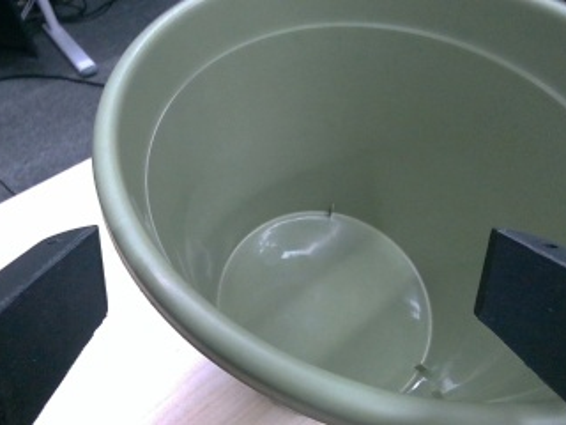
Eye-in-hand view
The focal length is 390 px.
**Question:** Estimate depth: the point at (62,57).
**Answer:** 1.56 meters

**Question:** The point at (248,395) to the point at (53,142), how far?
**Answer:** 1.36 meters

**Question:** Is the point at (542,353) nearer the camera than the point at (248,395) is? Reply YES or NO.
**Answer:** YES

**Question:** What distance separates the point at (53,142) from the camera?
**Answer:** 1.30 meters

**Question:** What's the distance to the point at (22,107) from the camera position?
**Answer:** 1.40 meters

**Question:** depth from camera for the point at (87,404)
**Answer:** 0.25 meters

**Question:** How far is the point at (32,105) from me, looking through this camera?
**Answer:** 1.40 meters

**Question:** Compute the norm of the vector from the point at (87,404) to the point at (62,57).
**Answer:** 1.73 meters

